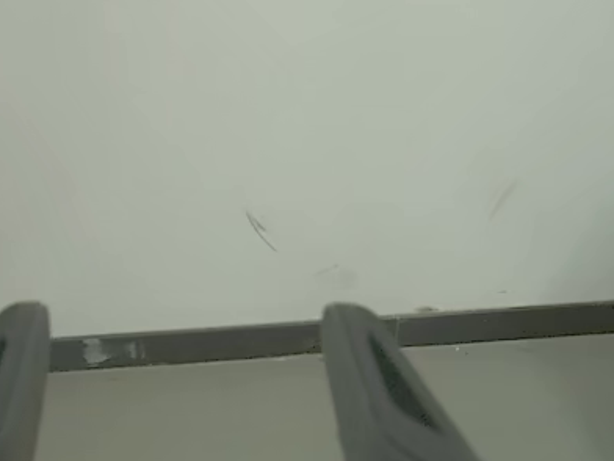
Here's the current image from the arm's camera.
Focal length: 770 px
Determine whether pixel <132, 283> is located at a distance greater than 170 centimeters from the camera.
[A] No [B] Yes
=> [A]
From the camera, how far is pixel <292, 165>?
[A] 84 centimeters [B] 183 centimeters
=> [A]
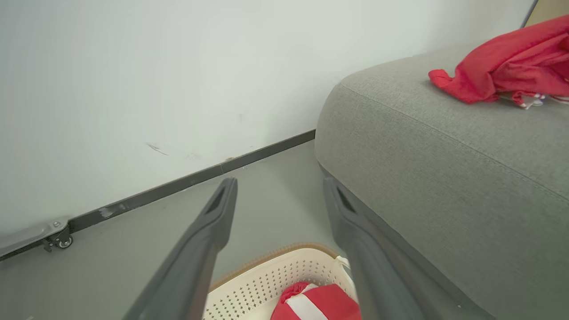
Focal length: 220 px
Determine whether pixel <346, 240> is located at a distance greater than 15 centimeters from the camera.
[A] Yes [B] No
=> [B]
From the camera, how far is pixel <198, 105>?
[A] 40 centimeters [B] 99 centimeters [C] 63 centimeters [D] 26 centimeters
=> [C]
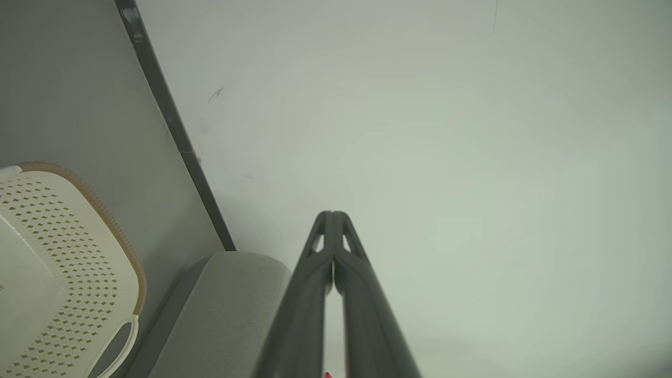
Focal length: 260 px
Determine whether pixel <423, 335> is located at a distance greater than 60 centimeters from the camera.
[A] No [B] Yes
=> [B]
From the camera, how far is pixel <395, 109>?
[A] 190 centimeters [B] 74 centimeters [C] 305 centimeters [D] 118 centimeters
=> [B]
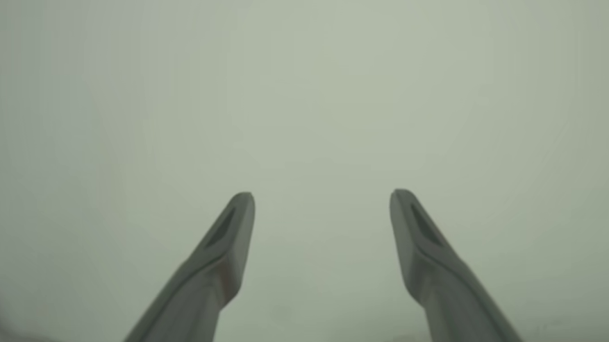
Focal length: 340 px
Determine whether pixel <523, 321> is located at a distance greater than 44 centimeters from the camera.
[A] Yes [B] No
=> [A]
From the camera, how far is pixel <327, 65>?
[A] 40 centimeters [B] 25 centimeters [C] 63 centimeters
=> [C]
